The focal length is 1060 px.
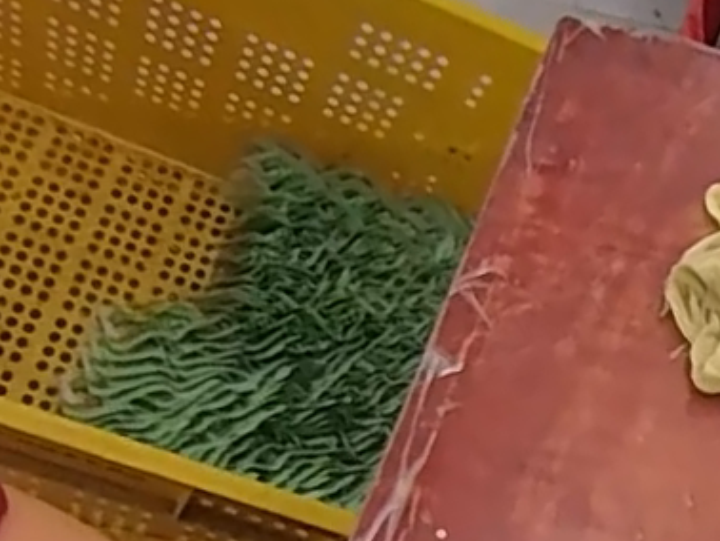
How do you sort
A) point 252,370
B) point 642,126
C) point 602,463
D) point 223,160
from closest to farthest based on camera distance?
point 602,463, point 642,126, point 252,370, point 223,160

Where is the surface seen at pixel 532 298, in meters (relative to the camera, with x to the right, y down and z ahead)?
(0.083, 0.014, 0.505)

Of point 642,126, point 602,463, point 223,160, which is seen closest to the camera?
point 602,463

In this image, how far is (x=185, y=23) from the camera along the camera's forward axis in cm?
82.7

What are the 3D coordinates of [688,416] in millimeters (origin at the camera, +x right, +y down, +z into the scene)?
(148, 66, 464)

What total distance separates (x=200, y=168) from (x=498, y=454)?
0.57 metres

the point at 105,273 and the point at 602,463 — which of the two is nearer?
the point at 602,463

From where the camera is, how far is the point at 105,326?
0.88 meters

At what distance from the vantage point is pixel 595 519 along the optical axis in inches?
17.55

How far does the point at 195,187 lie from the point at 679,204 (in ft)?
1.79

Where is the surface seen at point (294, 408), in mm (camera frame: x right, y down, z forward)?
(-51, 109, 830)

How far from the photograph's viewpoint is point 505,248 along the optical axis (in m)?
0.52

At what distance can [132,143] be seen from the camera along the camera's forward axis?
0.97m

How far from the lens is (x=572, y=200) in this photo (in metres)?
0.53

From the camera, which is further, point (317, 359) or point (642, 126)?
point (317, 359)

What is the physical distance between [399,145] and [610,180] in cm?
36.1

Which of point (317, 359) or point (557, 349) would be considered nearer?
point (557, 349)

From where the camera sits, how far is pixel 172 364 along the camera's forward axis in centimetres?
82.7

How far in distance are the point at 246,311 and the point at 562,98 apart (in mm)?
378

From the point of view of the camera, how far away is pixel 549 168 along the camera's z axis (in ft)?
1.78

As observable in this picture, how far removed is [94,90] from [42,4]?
0.290 feet

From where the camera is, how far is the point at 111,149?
97.3 centimetres

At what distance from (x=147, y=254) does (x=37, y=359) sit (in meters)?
0.13
